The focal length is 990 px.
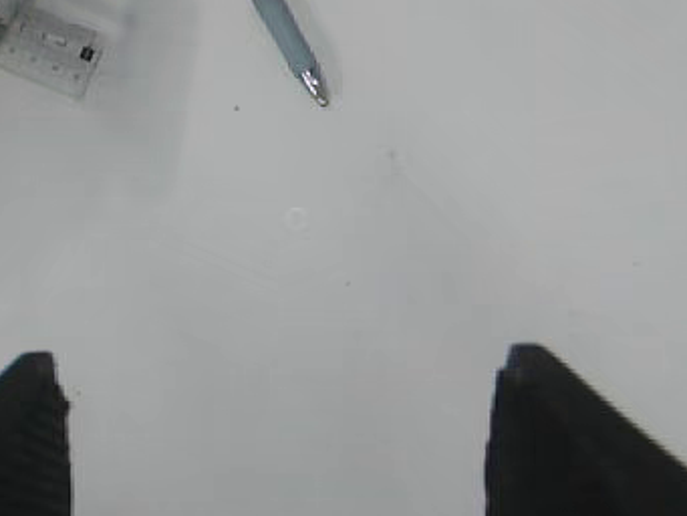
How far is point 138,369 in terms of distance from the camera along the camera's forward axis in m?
0.410

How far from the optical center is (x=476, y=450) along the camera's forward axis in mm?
405

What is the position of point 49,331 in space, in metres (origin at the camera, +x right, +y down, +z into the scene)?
(-0.123, 0.031, 0.412)

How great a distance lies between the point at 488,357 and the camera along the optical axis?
0.404 metres

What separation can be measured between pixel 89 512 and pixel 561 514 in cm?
34.6

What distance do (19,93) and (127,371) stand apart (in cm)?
12.7

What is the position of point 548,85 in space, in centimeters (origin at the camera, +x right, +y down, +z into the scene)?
(8.3, -7.0, 40.4)

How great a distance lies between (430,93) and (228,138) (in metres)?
0.086

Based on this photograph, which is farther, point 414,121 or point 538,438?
point 414,121

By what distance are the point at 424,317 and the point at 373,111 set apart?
0.086 m

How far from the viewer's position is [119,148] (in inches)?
16.15

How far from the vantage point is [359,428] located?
0.406 m

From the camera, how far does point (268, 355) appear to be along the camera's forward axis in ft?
1.338

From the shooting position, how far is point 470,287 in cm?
40.5

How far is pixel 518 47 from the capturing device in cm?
40.5

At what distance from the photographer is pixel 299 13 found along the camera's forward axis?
1.339 feet

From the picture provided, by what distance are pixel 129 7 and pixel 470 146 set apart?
0.155 m

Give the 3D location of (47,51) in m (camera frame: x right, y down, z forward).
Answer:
(-0.126, -0.088, 0.411)

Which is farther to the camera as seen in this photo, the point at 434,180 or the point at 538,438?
the point at 434,180

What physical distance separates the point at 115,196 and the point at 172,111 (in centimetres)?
4.3

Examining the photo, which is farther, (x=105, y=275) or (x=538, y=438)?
(x=105, y=275)
